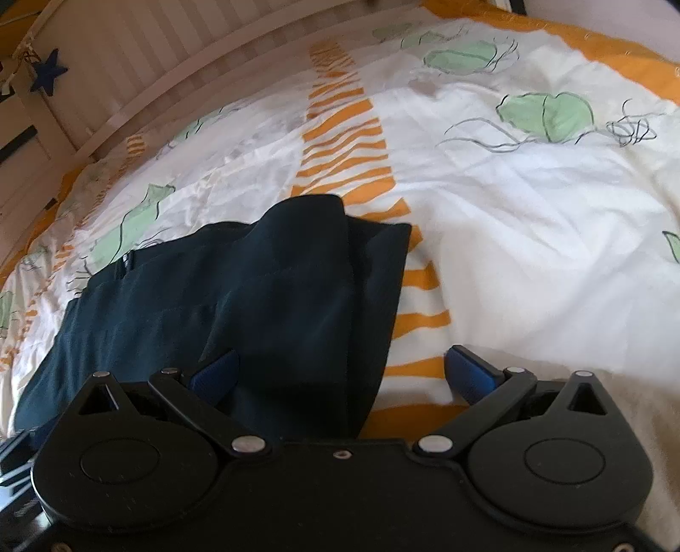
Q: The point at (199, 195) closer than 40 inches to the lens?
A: yes
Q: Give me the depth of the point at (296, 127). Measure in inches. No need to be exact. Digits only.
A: 16
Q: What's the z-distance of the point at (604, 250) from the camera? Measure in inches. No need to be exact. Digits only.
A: 4
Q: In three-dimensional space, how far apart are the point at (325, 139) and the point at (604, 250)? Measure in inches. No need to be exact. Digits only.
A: 12
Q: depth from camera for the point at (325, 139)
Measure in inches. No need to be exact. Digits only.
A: 13
